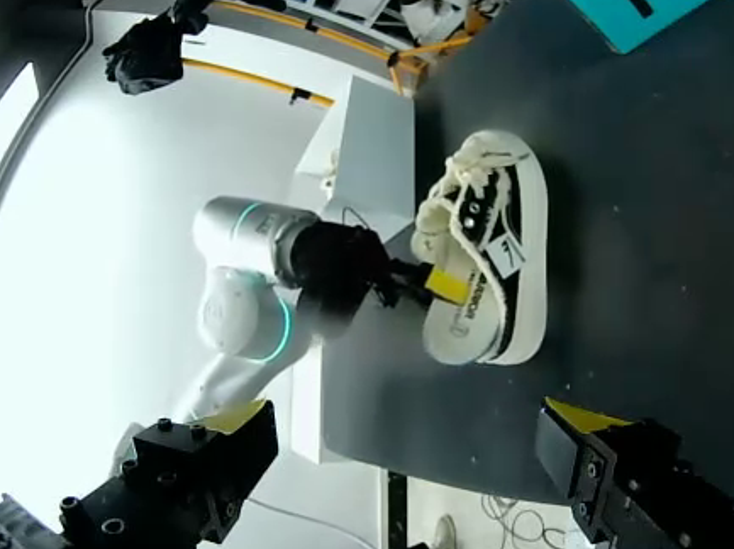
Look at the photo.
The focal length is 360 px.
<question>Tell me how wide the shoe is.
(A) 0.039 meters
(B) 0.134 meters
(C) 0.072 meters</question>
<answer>B</answer>
